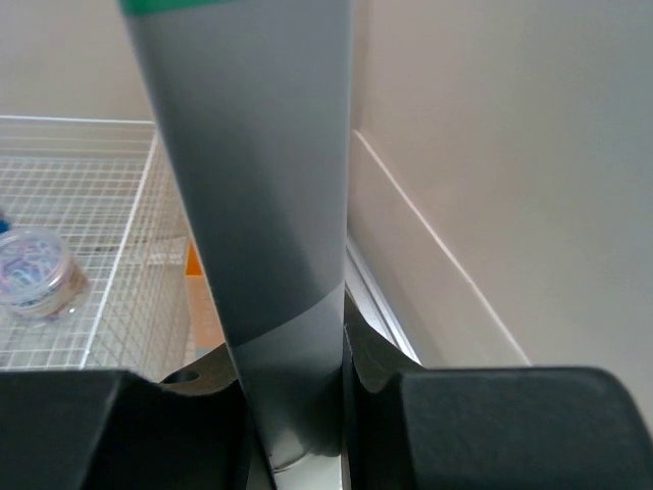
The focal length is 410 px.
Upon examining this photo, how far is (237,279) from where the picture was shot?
62 mm

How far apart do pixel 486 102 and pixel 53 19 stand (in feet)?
1.38

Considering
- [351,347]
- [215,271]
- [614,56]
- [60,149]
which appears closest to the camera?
[215,271]

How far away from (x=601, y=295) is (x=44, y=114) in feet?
1.89

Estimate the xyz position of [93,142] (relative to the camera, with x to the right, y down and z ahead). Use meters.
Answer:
(-0.278, -0.125, 0.472)

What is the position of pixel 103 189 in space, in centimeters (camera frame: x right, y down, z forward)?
(-29.1, -7.6, 51.7)

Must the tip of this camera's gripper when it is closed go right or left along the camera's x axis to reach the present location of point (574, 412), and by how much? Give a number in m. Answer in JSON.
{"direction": "right", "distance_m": 0.025}

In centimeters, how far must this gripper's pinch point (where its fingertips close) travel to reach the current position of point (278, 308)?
8.2

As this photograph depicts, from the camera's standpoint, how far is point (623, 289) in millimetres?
276

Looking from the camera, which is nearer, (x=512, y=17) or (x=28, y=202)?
(x=512, y=17)

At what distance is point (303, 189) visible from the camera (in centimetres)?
5.6

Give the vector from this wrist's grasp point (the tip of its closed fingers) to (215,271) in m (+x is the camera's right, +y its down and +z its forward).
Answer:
(-0.012, -0.016, -0.089)

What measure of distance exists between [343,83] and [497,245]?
14.74 inches

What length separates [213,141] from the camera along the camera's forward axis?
4.9 cm

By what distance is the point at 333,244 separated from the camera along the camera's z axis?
6.5 cm

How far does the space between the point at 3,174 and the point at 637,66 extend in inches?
24.68

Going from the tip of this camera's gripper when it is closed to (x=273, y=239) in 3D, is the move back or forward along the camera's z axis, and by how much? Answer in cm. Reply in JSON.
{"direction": "back", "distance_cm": 9.0}

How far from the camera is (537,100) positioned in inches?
12.11

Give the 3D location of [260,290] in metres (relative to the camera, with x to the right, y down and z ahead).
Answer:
(-0.011, 0.007, 0.064)

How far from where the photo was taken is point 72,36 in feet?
1.33

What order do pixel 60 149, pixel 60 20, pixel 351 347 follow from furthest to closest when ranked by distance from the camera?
pixel 60 149, pixel 60 20, pixel 351 347

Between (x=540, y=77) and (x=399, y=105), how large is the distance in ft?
0.70

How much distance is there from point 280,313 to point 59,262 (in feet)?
0.92

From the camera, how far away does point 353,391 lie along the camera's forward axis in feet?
0.11

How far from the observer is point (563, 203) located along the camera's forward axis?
30.6 cm

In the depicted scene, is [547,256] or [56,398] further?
[547,256]

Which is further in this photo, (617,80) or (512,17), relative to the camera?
(512,17)
